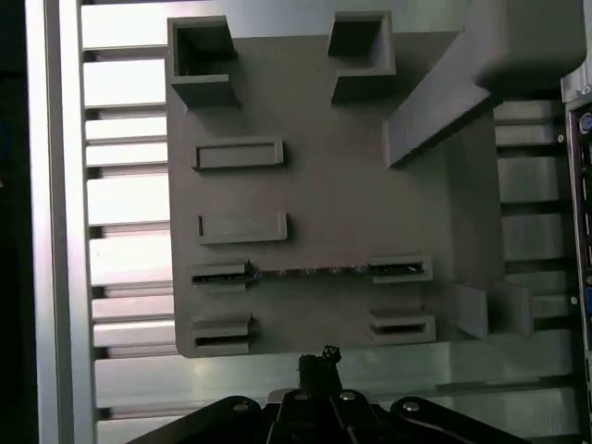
* **the grey fixture plate near (351, 166) distance from lens (centimeters):** 23.9
* **viewer distance to point (234, 178) (centimeters):** 23.7
* **point (35, 178) camera distance (centimeters):** 24.0
* **point (382, 395) depth from viewpoint (centimeters):** 24.2
